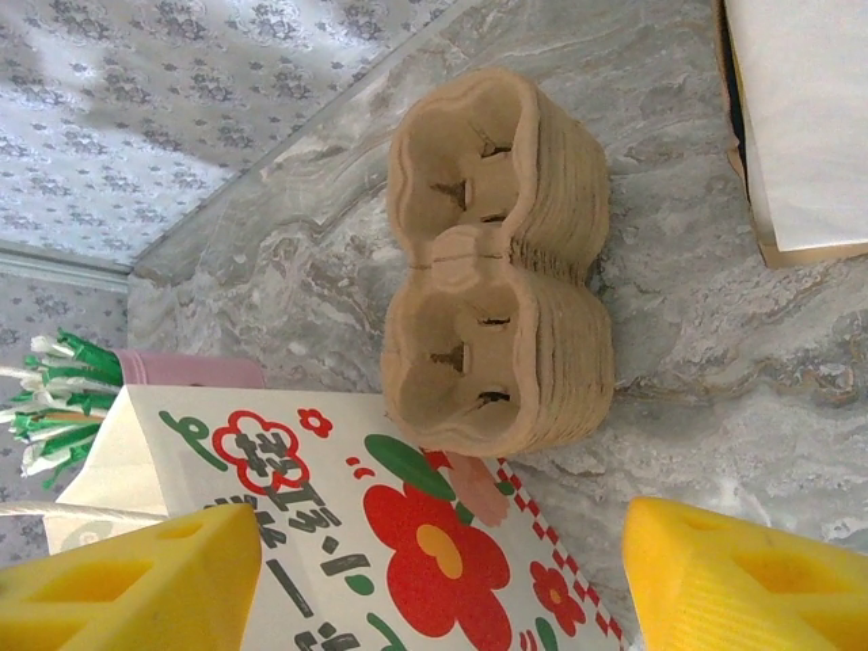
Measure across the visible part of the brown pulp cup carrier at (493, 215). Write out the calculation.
Physical span ≈ 21.0 cm
Edge pixels: (489, 69), (500, 454)
Apparent span = √((500 − 489)² + (454 − 69)²) = 385 px
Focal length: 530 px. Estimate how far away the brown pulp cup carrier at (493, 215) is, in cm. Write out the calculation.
Distance = focal length × physical span / apparent span = 530 × 21.0 / 385 = 28.9 cm
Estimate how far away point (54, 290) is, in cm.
86.3
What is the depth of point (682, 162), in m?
0.358
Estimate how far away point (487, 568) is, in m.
0.301
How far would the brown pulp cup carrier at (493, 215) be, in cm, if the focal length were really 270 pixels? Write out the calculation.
Distance = focal length × physical span / apparent span = 270 × 21.0 / 385 = 14.7 cm
